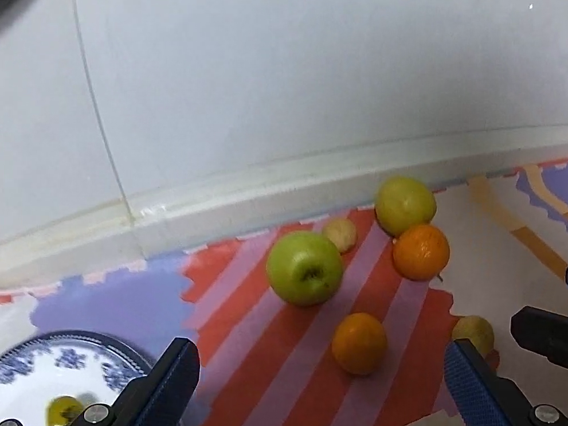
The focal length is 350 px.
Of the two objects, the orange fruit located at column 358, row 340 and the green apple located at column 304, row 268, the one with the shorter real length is the orange fruit.
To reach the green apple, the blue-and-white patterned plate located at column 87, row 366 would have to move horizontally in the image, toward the right.
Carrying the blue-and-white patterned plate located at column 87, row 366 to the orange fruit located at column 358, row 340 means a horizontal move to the right in the frame.
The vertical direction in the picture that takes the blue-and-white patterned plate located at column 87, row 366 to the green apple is up.
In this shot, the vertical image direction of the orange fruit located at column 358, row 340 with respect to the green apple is down.
